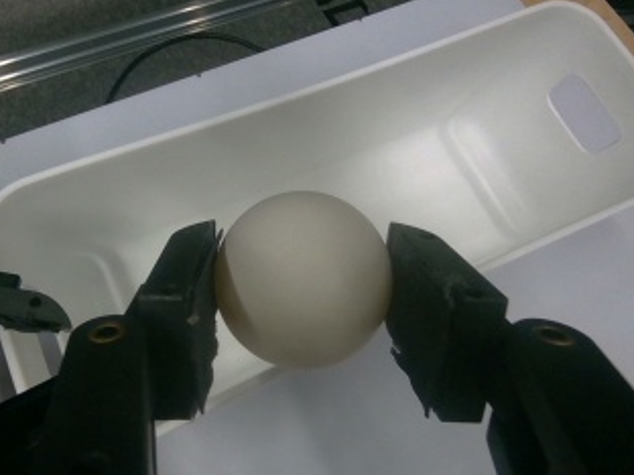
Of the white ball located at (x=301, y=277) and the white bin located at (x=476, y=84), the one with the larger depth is the white bin.
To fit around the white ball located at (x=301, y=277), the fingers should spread 37mm.
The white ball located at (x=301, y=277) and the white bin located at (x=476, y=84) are 219mm apart.
